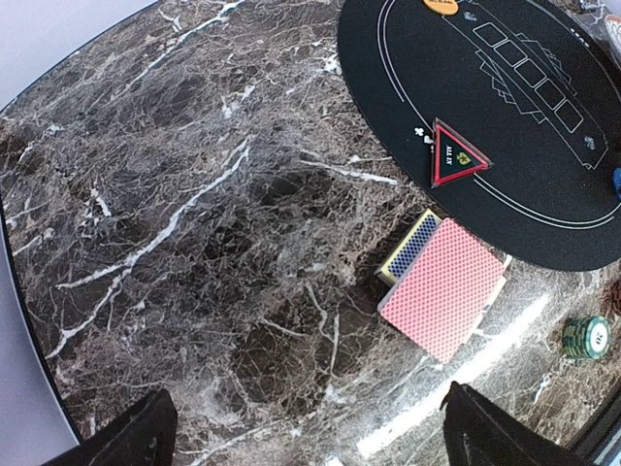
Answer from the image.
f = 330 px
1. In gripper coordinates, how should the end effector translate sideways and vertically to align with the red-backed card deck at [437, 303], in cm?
Go 9.2 cm to the right and 4.6 cm down.
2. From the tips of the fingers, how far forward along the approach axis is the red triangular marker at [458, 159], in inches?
8.5 in forward.
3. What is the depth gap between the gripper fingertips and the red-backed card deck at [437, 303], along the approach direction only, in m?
0.117 m in the pointing direction.
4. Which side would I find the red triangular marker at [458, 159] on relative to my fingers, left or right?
The answer is right.
